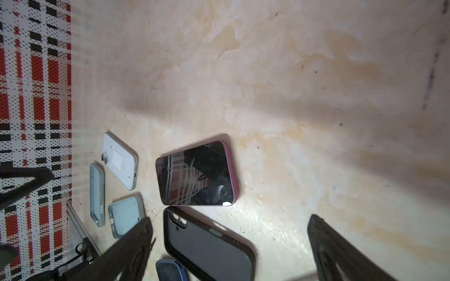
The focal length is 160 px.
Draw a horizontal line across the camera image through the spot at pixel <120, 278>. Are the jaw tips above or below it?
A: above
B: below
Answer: A
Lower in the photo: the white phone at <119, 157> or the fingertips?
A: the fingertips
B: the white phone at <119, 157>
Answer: A
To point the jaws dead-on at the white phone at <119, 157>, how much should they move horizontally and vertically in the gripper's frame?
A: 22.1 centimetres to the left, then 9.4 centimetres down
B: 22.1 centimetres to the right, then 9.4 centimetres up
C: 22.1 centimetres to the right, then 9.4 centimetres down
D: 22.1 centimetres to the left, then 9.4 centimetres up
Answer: A
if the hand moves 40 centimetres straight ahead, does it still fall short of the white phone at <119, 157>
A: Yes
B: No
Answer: B
